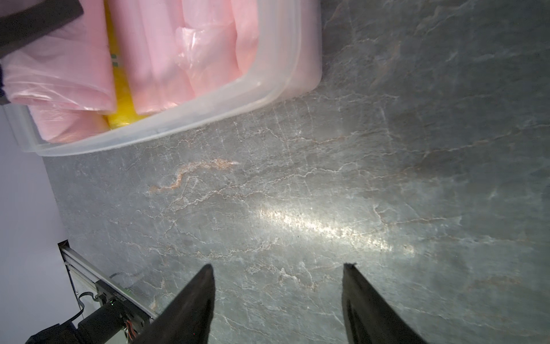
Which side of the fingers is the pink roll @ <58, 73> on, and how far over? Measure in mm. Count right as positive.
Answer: -149
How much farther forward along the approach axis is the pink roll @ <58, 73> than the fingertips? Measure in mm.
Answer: 80
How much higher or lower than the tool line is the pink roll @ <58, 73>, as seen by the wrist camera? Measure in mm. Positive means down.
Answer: -83
